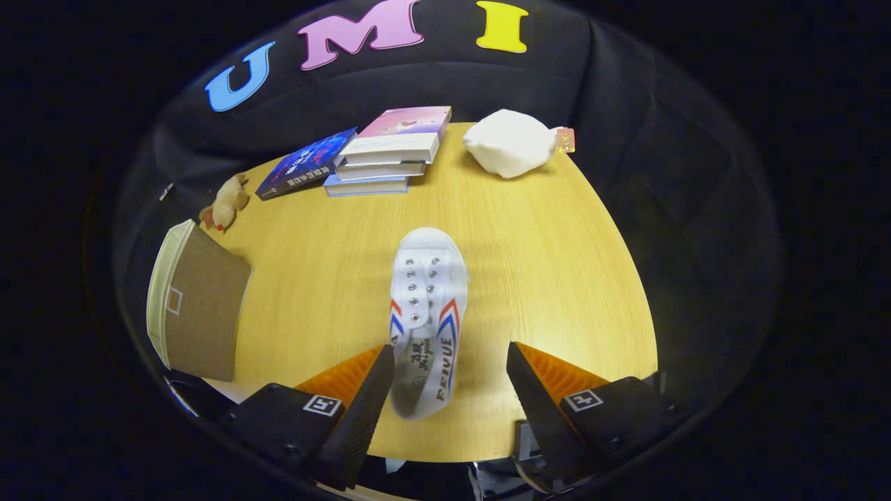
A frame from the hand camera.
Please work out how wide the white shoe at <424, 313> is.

About 7.0 centimeters, judging by the image.

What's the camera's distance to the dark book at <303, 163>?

About 37.7 centimeters from the camera.

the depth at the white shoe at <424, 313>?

Estimated at 21.5 centimeters.

